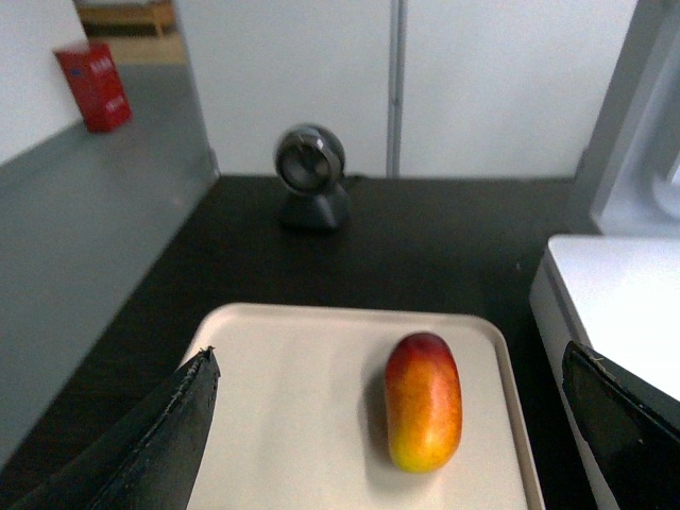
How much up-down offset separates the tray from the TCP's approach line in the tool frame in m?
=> down by 0.231
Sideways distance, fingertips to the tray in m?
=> left by 0.053
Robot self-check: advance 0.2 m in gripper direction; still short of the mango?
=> no
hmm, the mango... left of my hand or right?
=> right
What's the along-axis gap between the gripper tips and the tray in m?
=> 0.149
